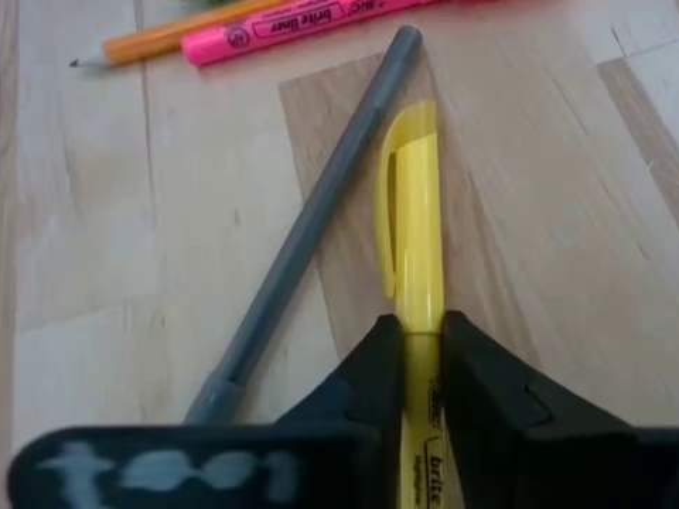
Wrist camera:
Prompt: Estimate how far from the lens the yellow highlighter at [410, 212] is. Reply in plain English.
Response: I'd estimate 0.098 m.

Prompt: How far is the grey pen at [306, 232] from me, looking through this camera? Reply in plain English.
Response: Maybe 0.107 m.

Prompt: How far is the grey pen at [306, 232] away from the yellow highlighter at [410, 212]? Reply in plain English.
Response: Best guess: 0.025 m.

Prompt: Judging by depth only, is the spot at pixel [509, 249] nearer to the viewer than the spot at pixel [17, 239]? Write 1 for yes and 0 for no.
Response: 1

